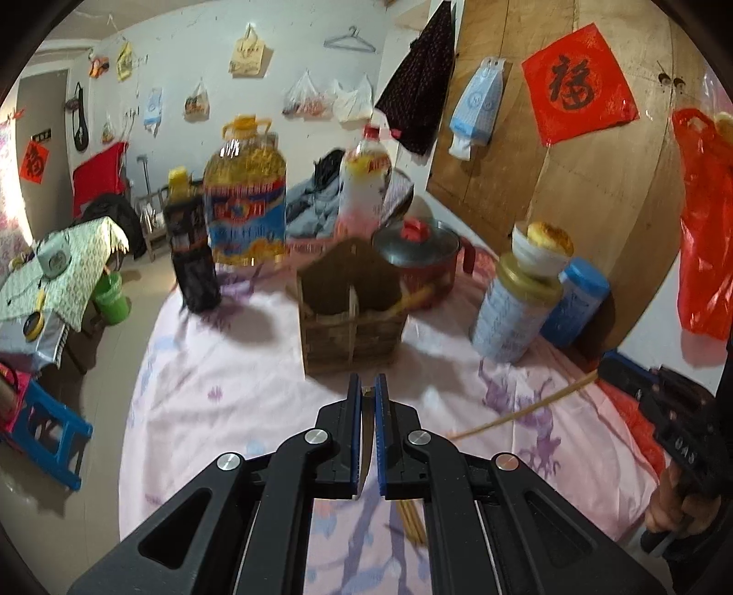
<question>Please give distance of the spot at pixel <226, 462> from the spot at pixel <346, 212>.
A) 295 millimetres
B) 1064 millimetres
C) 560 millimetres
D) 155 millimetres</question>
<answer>C)</answer>
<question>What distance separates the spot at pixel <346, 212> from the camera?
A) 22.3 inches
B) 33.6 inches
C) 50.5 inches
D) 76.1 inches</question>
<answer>A)</answer>
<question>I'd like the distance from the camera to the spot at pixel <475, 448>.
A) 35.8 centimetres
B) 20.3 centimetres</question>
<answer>A)</answer>
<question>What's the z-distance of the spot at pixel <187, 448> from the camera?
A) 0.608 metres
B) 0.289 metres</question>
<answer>B)</answer>
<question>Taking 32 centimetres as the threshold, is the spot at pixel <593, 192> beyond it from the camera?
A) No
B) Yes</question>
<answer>B)</answer>
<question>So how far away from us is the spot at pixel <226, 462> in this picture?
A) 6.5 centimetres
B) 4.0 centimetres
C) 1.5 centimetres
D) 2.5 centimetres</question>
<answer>A)</answer>
